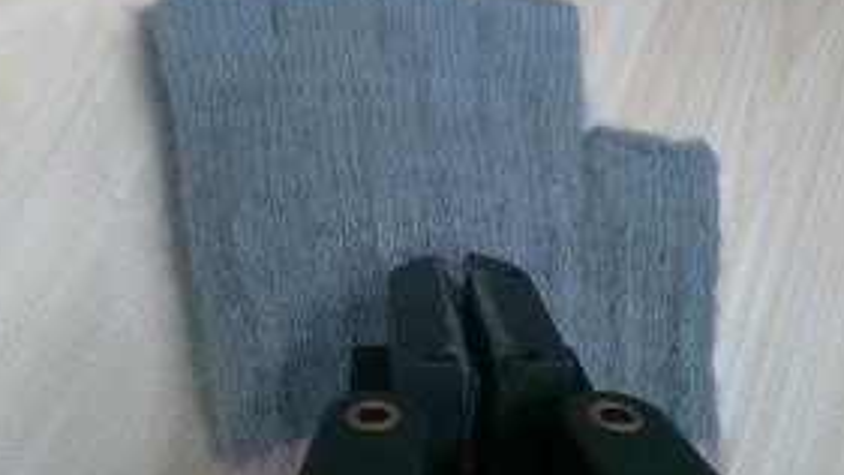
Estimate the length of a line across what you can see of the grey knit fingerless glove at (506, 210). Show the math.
True size ≈ 12.4 cm
Opposite edges: (184, 250), (717, 184)
Apparent size = √((717 - 184)² + (250 - 184)²) = 537 px
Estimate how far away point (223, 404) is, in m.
0.121
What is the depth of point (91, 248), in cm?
13.5
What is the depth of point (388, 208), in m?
0.126
